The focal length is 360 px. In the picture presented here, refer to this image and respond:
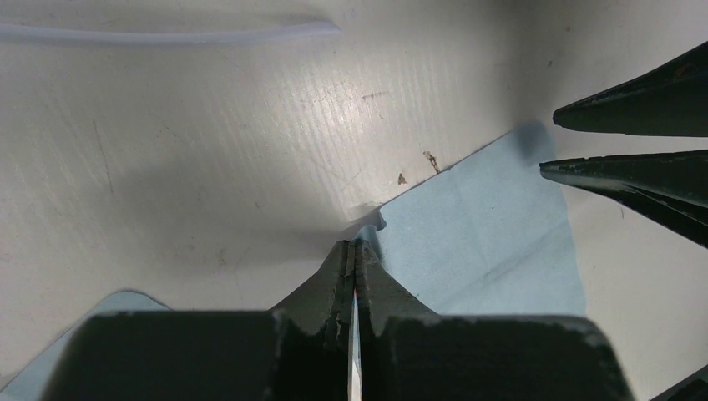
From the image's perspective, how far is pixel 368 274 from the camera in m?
0.102

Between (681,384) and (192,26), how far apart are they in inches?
15.62

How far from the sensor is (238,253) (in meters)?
0.140

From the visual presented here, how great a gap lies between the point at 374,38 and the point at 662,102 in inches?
3.95

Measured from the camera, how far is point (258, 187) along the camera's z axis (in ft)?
0.445

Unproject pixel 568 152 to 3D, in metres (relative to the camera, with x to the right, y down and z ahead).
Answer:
(0.103, -0.025, 0.178)

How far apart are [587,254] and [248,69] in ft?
0.655

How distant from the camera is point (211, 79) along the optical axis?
0.397 ft

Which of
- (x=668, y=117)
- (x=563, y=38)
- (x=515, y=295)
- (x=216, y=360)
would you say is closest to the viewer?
(x=216, y=360)

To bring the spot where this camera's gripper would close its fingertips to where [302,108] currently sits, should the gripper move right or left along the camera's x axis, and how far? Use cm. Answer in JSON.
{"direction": "left", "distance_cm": 1.9}

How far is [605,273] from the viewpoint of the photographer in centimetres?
21.3

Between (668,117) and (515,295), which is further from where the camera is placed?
(515,295)

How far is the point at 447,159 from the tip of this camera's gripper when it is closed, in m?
0.055

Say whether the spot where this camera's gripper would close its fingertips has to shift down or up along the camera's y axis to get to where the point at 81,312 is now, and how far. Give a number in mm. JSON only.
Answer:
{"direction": "down", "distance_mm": 20}

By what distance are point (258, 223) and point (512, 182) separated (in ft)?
0.386

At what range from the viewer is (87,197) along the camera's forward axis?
0.390 ft

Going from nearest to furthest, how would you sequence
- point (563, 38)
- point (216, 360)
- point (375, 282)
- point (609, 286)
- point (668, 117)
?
point (216, 360)
point (375, 282)
point (668, 117)
point (563, 38)
point (609, 286)

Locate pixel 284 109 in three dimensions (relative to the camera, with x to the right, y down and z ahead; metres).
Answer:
(-0.027, -0.034, 0.131)

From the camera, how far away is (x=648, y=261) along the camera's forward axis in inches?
8.78

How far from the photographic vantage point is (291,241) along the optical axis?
0.478 ft

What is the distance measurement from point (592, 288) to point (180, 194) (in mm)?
225

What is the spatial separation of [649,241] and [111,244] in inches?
10.98

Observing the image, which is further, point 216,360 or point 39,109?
point 39,109

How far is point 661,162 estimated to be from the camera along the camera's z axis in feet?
0.365

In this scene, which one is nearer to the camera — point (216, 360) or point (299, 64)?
point (216, 360)

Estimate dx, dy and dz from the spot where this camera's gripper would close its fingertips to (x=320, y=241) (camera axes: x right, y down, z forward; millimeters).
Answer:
(-15, -3, 0)

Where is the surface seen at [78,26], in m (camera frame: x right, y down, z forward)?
(-0.083, -0.053, 0.106)
